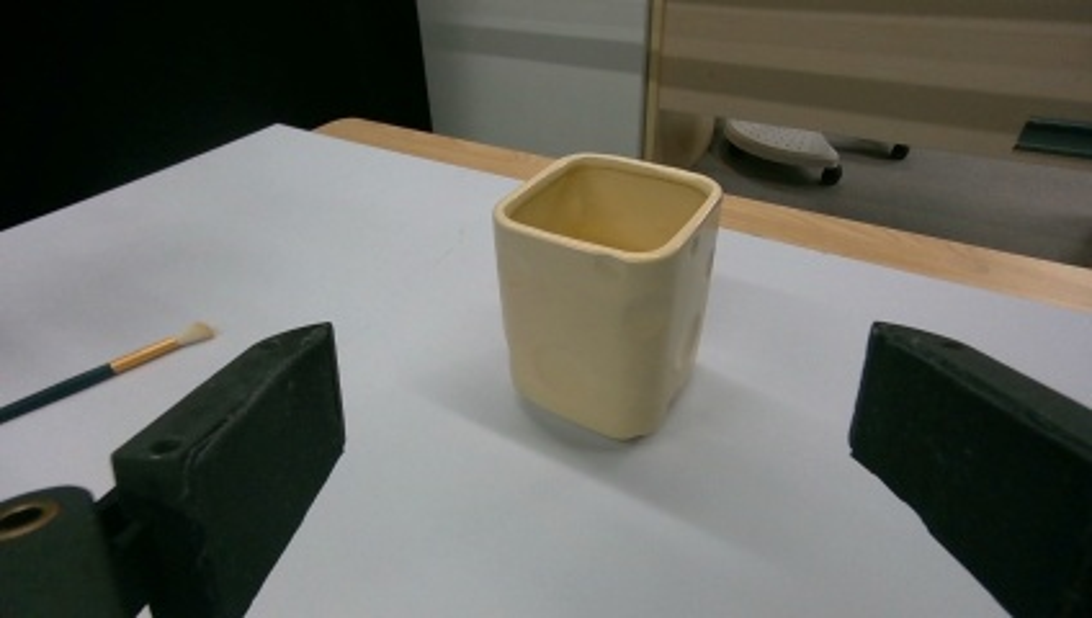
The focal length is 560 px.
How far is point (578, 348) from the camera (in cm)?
23.5
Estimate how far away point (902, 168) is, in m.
1.824
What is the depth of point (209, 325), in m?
0.357
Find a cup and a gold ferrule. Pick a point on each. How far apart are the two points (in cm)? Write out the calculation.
Cup: at (603, 225), depth ≈ 29.2 cm
Gold ferrule: at (135, 359), depth ≈ 32.7 cm
Gap in the image plane ≈ 28.1 cm
Depth gap = 32.7 - 29.2 = 3.5 cm
Total distance = √(gap in the image plane² + depth gap²) = √(28.1² + 3.5²) = 28.3 cm
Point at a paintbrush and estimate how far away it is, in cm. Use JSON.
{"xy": [199, 333], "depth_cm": 34.8}
